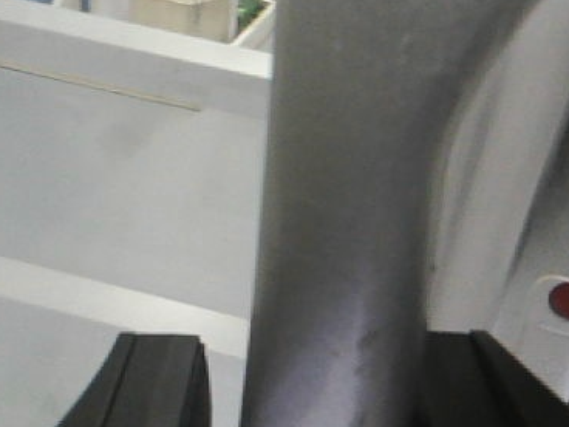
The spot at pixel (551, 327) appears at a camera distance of 229 millimeters.
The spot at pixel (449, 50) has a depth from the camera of 66 millimeters.
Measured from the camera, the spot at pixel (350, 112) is 72 millimeters away.
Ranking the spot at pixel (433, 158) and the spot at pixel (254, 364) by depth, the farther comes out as the spot at pixel (254, 364).
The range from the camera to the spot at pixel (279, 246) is 87 millimeters.
